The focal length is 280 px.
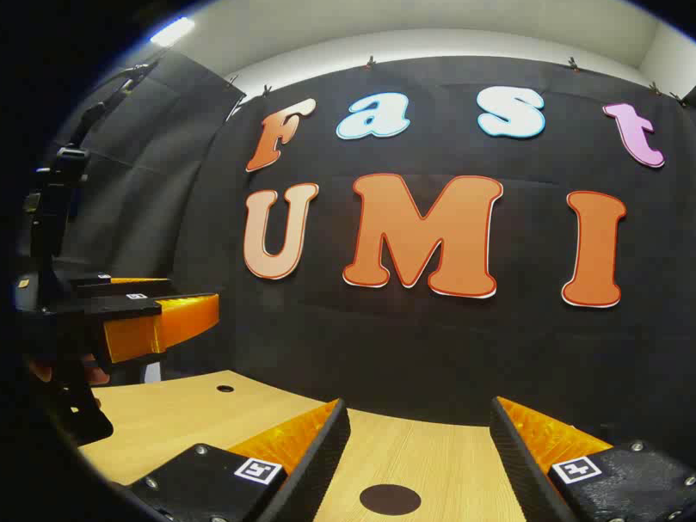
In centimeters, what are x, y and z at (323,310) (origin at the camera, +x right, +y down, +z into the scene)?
(-6.0, 13.3, 64.7)

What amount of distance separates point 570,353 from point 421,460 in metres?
0.38

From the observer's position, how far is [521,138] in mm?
474

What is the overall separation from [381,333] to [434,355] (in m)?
0.13

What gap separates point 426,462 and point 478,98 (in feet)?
3.04

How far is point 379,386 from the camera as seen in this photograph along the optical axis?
567 mm

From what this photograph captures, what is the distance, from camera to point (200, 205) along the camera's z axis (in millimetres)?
867

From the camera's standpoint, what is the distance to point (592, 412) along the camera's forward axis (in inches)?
13.01

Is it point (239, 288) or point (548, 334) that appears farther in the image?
point (239, 288)

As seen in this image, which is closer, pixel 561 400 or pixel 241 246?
pixel 561 400

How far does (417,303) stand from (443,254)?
0.13 m

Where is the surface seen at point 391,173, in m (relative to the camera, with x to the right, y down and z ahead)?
(0.091, -0.230, 0.599)

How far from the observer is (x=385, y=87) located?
681 millimetres

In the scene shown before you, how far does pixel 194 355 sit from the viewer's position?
80.7cm

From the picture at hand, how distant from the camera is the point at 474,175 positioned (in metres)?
0.51

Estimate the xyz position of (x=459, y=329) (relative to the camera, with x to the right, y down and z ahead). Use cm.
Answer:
(22.0, 15.6, 49.7)

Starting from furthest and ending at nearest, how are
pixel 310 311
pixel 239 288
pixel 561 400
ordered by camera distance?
pixel 239 288 > pixel 310 311 > pixel 561 400

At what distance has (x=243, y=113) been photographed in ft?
3.00

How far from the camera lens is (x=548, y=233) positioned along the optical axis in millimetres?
425

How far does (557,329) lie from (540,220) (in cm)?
25.3

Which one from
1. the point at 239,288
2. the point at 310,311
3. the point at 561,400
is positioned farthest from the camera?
the point at 239,288

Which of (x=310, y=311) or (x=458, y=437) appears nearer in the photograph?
(x=458, y=437)

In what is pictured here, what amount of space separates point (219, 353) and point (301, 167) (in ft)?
2.34
